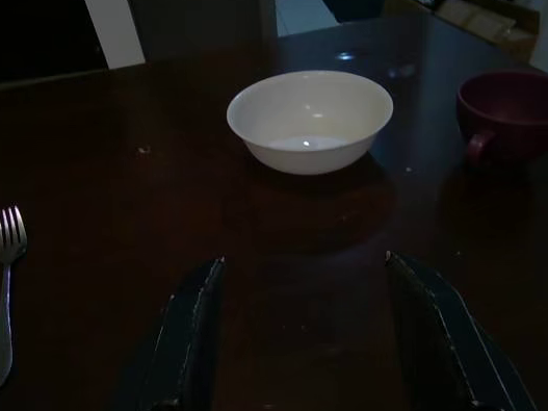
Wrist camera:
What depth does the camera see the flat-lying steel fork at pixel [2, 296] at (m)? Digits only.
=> 0.306
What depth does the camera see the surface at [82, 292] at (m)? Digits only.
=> 0.306
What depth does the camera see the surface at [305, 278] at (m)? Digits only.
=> 0.303
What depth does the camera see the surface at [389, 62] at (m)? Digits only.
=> 0.568
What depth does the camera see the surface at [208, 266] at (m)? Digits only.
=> 0.096
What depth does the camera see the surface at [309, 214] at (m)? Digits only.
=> 0.352
